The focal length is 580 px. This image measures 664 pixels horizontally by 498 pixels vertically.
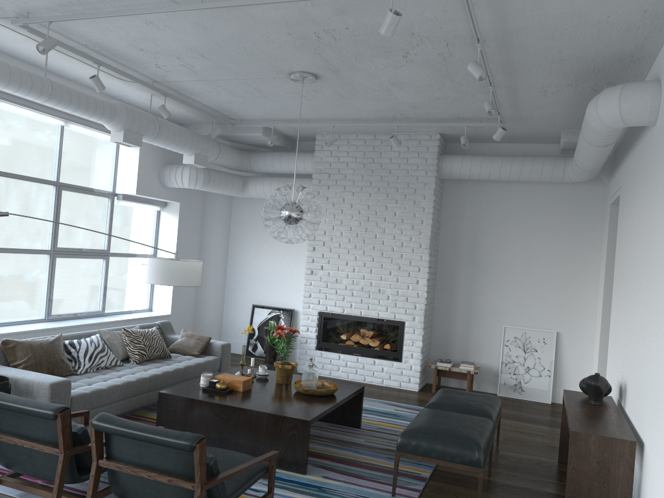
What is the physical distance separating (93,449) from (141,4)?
2.91 m

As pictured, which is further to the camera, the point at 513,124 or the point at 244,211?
the point at 244,211

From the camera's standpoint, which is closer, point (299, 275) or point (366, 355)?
point (366, 355)

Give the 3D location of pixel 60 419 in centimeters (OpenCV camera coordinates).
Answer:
(-141, 89, 299)

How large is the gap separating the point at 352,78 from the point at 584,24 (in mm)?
2098

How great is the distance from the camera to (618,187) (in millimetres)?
5855

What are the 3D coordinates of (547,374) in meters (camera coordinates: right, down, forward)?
(2.66, 1.55, 7.10)

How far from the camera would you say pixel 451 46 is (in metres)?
4.28

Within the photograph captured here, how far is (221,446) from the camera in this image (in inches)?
172

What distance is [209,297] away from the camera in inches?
340

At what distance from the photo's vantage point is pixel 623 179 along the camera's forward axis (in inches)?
218

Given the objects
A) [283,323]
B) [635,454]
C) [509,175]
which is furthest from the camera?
[283,323]

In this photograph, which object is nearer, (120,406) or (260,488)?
(260,488)

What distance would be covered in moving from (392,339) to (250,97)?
3398 millimetres

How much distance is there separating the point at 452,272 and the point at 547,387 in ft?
6.00

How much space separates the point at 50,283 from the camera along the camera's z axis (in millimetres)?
6469

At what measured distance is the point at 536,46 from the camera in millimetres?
4150

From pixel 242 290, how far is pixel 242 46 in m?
4.68

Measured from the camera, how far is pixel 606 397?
472 cm

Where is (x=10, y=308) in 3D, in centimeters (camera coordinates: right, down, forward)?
(-1225, 228, 2187)

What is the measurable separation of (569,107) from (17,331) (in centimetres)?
587

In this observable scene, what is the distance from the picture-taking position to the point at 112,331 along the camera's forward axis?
5.67 m

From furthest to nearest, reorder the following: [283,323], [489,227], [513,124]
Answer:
[283,323], [489,227], [513,124]
